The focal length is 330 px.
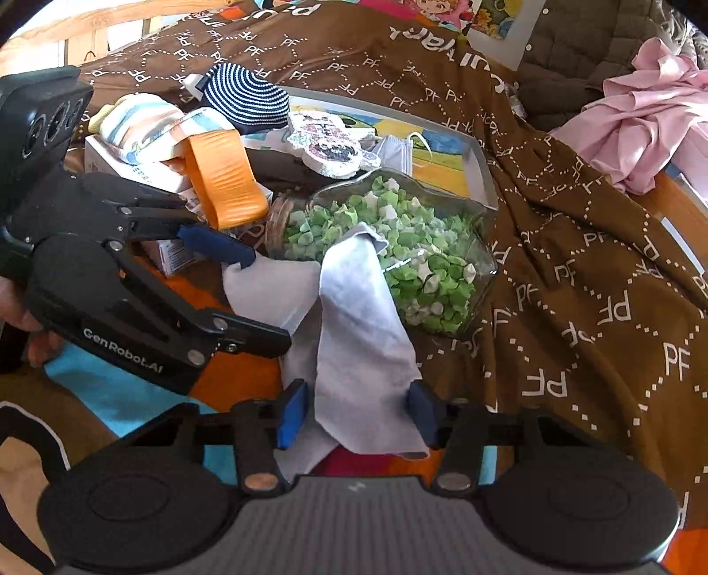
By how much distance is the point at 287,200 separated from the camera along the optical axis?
22.9cm

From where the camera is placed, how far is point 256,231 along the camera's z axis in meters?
0.233

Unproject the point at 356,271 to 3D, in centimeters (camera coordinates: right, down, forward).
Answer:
(-0.1, -1.6, 15.1)

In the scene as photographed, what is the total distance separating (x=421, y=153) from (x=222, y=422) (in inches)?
17.18

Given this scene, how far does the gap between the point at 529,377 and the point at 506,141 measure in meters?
0.443

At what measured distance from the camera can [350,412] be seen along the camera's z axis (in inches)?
4.96

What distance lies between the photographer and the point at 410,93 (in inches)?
19.65

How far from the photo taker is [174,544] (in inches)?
1.35

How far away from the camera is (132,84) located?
319mm

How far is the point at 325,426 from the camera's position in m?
0.123

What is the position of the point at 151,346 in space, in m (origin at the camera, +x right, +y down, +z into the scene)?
(-0.073, 0.014, 0.099)

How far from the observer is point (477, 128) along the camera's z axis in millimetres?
474

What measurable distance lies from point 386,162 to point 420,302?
158mm

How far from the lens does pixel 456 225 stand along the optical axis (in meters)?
0.241

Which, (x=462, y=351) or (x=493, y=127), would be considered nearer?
(x=462, y=351)

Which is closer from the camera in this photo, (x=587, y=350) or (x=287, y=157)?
(x=587, y=350)

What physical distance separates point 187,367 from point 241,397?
0.206ft

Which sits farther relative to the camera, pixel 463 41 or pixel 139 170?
pixel 463 41

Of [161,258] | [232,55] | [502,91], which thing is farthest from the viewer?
[502,91]

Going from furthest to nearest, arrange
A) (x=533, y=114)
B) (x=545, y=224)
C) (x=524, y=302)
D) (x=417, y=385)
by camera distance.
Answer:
(x=533, y=114) → (x=545, y=224) → (x=524, y=302) → (x=417, y=385)

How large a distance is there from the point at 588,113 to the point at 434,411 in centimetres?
56.1

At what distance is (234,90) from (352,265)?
0.257m

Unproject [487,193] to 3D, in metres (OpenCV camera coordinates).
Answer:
(0.139, -0.121, 0.319)
